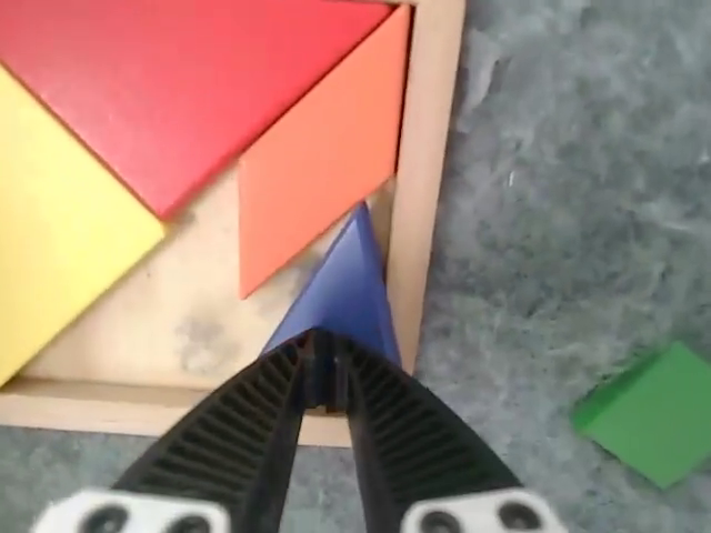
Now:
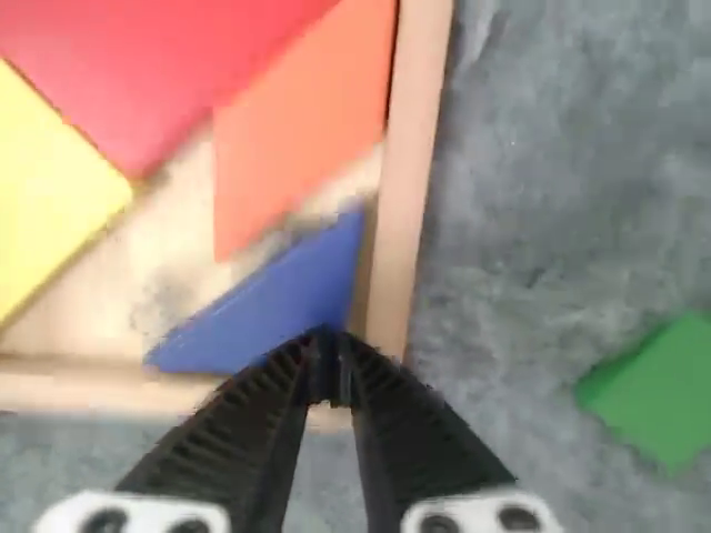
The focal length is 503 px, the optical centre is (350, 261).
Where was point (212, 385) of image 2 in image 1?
hidden
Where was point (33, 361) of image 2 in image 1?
[67, 383]
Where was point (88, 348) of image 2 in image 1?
[118, 370]
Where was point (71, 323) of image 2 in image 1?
[103, 348]
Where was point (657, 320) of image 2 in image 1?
[647, 351]
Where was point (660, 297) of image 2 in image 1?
[651, 327]
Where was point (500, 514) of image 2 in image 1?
on the gripper
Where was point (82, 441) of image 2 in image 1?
[110, 456]
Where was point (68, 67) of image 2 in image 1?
[107, 121]
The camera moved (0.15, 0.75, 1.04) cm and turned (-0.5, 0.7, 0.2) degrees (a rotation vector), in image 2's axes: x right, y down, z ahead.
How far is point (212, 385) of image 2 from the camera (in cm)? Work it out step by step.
Match in image 1: hidden, so can't triangulate
Estimated depth ≈ 13.6 cm
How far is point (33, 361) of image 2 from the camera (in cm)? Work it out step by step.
Match in image 1: (67, 383)
Lens distortion: small
Without the rotation = (67, 383) rotated by (0.5, -0.7, -0.2) degrees = (60, 380)
Shift in x = 60 - 33 = 27 px
Pixels from centre = 60 - 350 = -290 px
Depth = (focal length × move right - pixels from centre × move ahead) / shift = (503 × 0.15 - (-290) × 1.04) / 27 = (75.45 - (-301.6)) / 27 = 377.05 / 27 = 14.0 cm
